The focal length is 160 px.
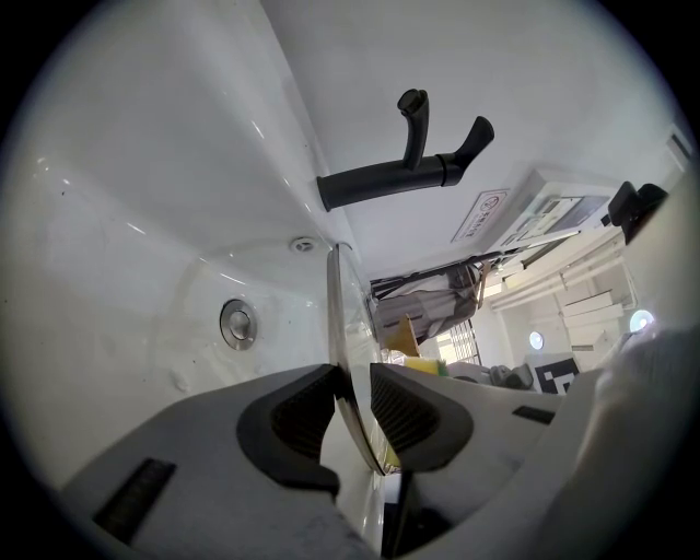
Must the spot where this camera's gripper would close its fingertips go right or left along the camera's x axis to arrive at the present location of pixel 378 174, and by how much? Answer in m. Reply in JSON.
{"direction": "right", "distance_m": 0.026}

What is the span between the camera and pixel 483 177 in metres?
0.291

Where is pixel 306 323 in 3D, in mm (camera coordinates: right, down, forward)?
(-87, 83, 318)

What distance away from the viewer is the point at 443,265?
28.97 inches

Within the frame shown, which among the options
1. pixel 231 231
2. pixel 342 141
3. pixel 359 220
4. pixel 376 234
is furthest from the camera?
pixel 376 234

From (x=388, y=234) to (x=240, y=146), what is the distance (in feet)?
1.372

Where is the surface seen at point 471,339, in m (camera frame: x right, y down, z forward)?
(3.678, 1.758, 4.167)

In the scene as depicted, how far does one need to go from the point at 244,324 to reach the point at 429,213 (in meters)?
0.467

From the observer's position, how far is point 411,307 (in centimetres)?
90.0

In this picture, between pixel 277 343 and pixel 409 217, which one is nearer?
pixel 277 343

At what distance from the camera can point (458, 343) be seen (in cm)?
424.0

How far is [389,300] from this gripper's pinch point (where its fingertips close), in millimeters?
829

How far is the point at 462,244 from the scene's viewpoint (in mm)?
598

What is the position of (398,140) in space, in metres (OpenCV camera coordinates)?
(0.076, -0.223, 0.207)

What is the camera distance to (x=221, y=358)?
13.3 cm

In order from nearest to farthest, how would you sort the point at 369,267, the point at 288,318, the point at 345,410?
the point at 345,410, the point at 288,318, the point at 369,267

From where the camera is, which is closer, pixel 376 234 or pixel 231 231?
pixel 231 231

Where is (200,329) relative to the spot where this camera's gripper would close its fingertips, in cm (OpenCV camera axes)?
(-14.7, -0.8, 0.9)

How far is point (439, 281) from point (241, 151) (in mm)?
1010

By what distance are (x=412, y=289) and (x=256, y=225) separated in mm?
889

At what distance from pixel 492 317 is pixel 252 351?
631.7 centimetres

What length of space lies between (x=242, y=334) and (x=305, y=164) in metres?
0.203

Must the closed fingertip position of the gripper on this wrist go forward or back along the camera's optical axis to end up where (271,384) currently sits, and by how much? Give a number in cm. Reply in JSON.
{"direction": "back", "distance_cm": 4.3}

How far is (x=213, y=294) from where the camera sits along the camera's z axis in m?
0.142

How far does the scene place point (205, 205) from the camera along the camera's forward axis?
91 millimetres

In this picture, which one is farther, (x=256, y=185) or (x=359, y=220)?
(x=359, y=220)

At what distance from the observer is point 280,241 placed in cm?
16.0
